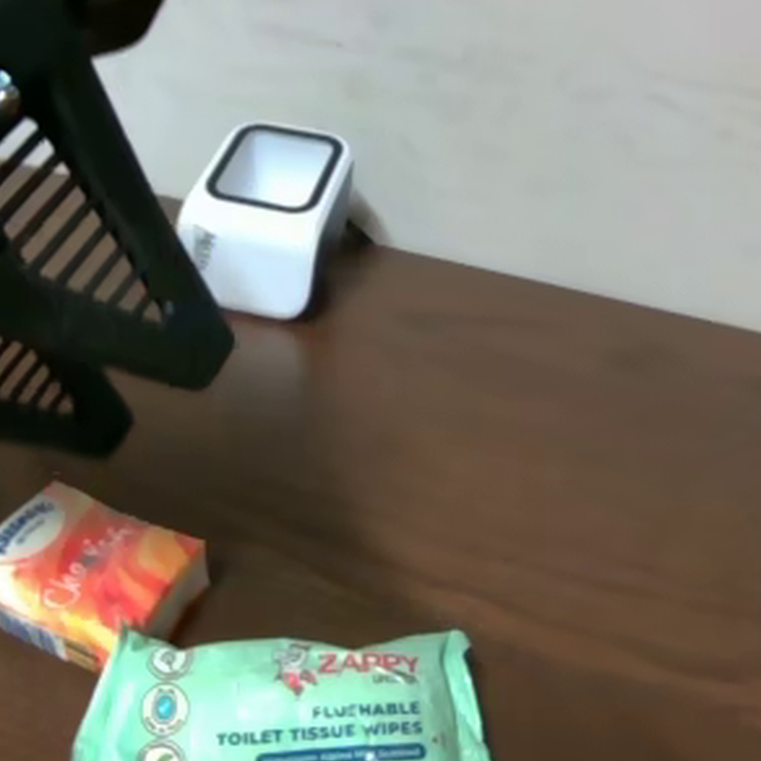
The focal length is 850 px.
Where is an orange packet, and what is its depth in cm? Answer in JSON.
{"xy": [79, 572], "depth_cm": 28.5}
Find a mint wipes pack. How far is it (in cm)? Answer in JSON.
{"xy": [264, 733], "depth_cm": 24.1}
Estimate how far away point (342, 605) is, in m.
0.325
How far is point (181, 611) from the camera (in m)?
0.300
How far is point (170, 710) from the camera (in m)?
0.243
